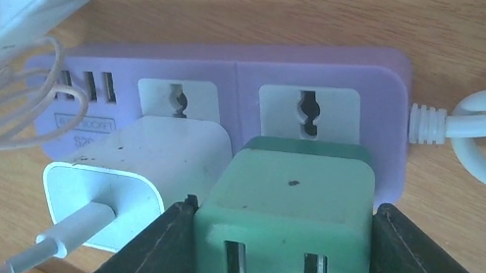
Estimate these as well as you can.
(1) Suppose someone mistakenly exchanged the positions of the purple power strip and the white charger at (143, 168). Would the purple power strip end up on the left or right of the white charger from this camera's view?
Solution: left
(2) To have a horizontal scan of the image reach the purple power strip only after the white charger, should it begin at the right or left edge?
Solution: left
